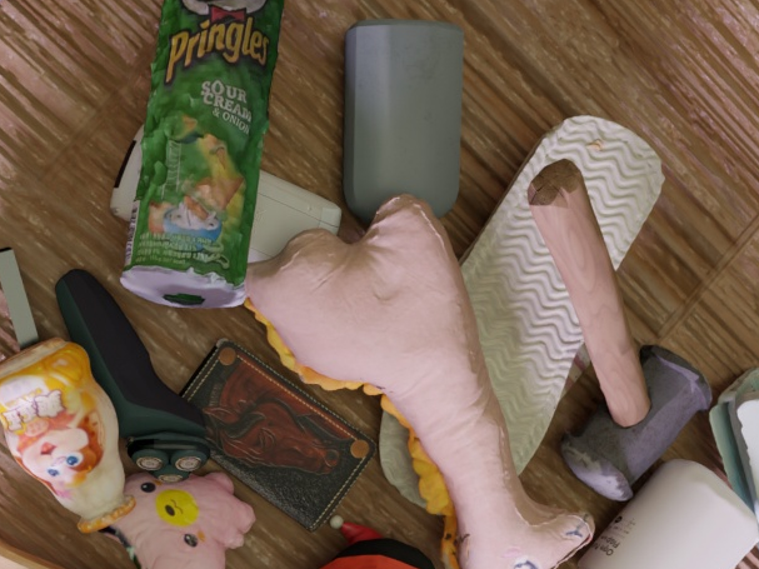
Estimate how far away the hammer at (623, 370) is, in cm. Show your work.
Opposite edges: (528, 189), (677, 435)
True size parallel to the image plane ~ 16.1 cm
Apparent size = sqrt((677 - 528)**2 + (435 - 189)**2) = 288 px
Focal length ~ 1150 px
Distance from the camera = focal length * true size / apparent size = 1150 * 16.1 / 288 = 64.3 cm
